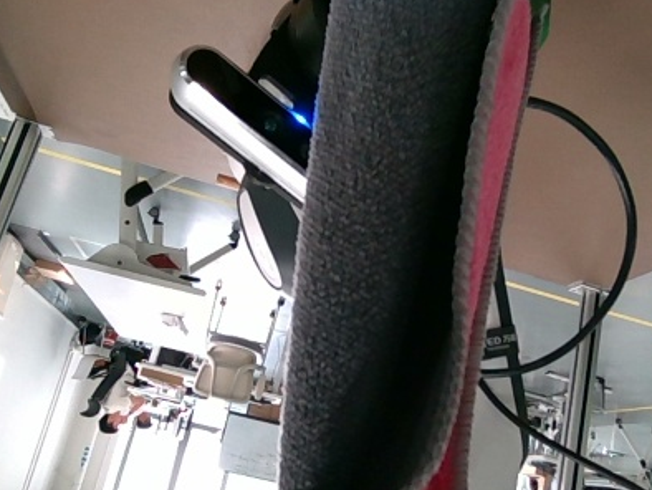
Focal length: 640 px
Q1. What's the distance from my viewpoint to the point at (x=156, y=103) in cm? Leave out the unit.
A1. 103.2

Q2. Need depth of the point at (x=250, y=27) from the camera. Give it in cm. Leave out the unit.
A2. 79.9

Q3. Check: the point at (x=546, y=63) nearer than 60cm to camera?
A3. no

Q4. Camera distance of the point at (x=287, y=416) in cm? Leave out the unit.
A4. 15.5

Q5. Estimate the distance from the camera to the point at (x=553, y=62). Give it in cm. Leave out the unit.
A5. 72.2

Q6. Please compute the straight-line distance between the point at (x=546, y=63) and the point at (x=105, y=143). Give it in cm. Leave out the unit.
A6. 81.9

